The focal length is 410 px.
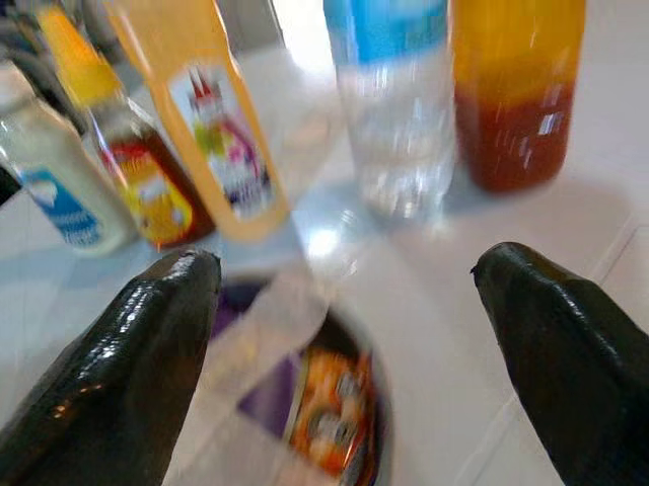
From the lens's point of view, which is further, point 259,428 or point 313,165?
point 313,165

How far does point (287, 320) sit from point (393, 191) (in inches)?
4.66

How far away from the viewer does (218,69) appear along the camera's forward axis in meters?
0.21

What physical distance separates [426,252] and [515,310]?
6.03 inches

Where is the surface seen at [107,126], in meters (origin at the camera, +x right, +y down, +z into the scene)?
(-0.132, -0.070, 0.248)

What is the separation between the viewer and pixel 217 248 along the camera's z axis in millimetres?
285

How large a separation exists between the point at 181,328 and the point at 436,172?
0.633 feet

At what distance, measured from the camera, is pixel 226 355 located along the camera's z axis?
0.17m

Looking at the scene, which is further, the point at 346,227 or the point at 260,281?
the point at 346,227

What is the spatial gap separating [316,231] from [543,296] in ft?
0.68

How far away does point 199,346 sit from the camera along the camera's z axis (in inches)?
3.27

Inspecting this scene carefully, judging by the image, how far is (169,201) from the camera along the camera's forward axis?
0.27 meters

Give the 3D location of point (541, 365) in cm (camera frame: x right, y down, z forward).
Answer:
(4.0, 2.3, 7.4)

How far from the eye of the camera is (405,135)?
222 millimetres

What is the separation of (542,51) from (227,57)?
6.14 inches

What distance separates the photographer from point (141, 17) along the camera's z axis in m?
0.19

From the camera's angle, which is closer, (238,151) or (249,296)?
(249,296)

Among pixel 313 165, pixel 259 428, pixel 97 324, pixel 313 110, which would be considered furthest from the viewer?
pixel 313 110

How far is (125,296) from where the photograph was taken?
0.226 ft

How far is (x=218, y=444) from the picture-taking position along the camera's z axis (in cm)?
13.7

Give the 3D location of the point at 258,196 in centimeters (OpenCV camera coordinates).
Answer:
(-4.0, -2.7, 25.4)

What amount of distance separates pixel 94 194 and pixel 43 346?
0.11 m

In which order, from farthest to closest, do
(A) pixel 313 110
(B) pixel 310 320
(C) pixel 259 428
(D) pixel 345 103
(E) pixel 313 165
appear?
(A) pixel 313 110 > (E) pixel 313 165 > (D) pixel 345 103 > (B) pixel 310 320 > (C) pixel 259 428
